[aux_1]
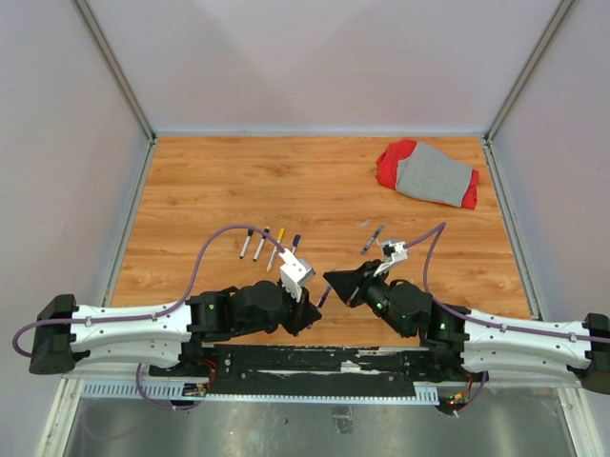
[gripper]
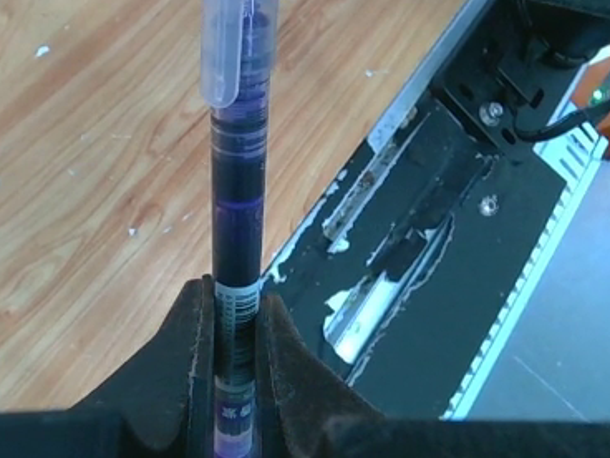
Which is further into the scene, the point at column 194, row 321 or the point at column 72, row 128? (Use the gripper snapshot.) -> The point at column 72, row 128
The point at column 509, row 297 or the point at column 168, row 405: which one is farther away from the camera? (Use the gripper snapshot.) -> The point at column 509, row 297
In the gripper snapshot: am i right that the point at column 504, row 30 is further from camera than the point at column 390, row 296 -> Yep
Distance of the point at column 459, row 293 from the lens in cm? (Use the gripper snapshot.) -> 34.5 centimetres
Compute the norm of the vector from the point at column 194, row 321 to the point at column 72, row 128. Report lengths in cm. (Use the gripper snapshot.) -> 17.9 centimetres
